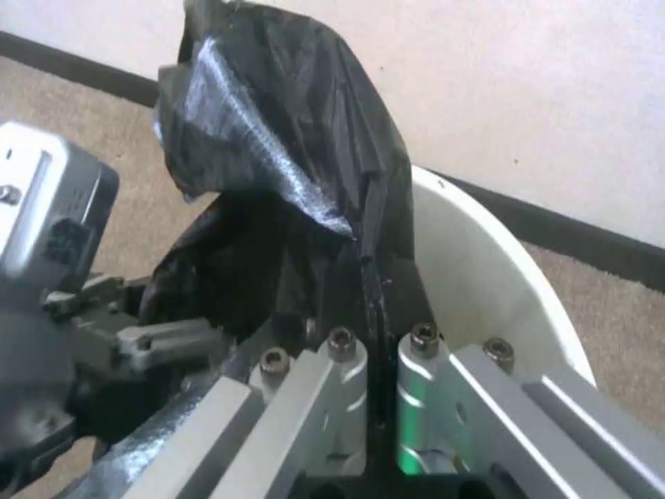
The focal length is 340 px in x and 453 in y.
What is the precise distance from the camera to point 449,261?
0.799ft

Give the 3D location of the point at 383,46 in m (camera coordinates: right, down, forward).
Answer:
(0.065, -0.197, 0.433)

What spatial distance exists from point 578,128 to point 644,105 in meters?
0.060

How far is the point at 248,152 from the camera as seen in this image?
0.431ft

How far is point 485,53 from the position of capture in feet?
1.275

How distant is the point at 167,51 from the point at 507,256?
60.3cm

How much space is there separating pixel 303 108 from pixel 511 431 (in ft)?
0.347

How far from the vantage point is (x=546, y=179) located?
46.4 centimetres

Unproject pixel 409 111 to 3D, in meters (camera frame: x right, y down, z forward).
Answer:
(0.110, -0.148, 0.480)

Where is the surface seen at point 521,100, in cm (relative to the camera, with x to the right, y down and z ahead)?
(23.1, -13.7, 40.7)

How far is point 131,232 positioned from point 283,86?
54.4 centimetres

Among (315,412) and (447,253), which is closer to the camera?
(315,412)

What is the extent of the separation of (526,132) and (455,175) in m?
0.111

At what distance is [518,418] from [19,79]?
1.038 metres

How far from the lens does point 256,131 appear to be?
129 millimetres

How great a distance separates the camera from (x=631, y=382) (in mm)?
447

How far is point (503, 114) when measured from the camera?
42.7cm

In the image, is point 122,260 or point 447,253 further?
point 122,260

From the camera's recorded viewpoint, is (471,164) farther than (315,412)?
Yes

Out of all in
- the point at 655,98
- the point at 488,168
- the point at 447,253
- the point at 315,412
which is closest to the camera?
the point at 315,412

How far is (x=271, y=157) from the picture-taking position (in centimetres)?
12.7

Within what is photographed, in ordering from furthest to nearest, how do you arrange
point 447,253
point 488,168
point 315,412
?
point 488,168, point 447,253, point 315,412

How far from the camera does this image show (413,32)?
0.406 meters
